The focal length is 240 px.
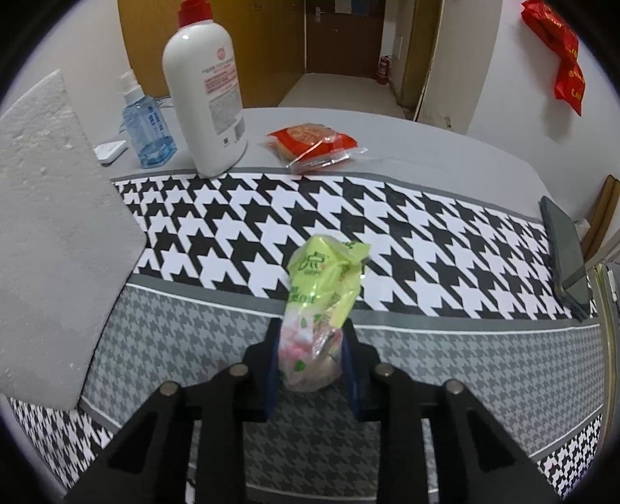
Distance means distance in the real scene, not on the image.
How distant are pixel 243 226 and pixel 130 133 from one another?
0.196m

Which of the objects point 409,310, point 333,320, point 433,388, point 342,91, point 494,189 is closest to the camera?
point 433,388

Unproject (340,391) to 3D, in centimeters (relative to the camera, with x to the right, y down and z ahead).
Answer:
(1.6, 6.8, 11.3)

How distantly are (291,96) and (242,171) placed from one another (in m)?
2.538

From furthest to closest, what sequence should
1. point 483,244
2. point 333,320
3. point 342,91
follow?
1. point 342,91
2. point 483,244
3. point 333,320

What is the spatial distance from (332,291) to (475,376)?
0.111 metres

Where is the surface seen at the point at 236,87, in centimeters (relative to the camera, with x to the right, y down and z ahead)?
(-6.8, -16.1, 16.5)

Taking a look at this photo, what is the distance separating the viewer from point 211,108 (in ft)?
0.481

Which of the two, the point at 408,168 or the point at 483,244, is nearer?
the point at 483,244

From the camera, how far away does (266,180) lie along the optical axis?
0.646 ft

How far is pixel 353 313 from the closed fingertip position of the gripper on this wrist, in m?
0.026

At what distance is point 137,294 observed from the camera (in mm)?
141

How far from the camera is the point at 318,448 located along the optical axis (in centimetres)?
9.6

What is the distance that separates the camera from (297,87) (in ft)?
7.408

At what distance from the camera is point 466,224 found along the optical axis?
0.172m

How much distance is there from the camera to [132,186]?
208 millimetres

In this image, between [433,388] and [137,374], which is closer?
[433,388]

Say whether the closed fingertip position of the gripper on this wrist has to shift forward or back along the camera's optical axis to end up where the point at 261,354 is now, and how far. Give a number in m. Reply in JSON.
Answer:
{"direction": "back", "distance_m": 0.040}

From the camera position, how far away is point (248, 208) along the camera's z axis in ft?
0.586

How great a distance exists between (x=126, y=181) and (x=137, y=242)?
0.142m

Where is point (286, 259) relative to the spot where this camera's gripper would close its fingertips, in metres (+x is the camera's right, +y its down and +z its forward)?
(-0.017, -0.040, 0.026)

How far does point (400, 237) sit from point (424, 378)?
0.098 meters

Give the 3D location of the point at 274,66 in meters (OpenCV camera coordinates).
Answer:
(-0.319, -1.768, 1.569)

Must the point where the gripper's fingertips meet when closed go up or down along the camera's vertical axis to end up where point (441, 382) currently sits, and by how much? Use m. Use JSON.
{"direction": "down", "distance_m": 0.033}

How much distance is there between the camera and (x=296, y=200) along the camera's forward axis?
0.182m

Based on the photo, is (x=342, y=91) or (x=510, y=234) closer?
(x=510, y=234)

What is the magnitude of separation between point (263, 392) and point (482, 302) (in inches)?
6.04
